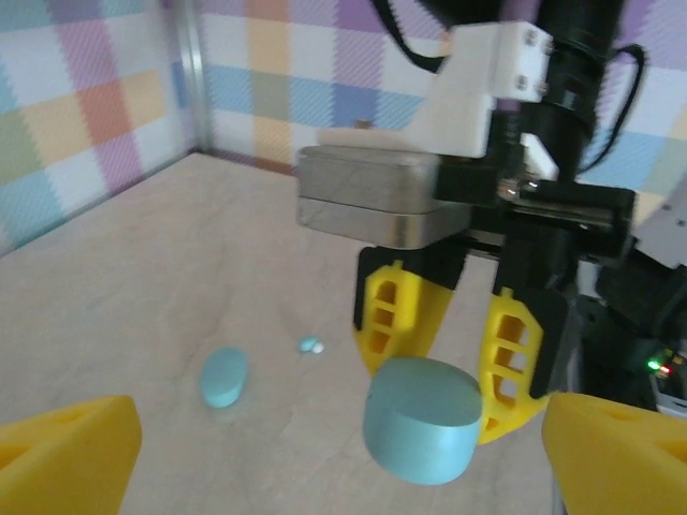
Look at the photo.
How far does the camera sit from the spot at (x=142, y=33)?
28.3 in
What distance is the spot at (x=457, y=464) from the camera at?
5.3 in
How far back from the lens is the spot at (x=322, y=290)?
21.5 in
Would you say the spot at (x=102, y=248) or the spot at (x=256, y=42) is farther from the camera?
the spot at (x=256, y=42)
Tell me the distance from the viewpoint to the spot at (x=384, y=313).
7.3 in
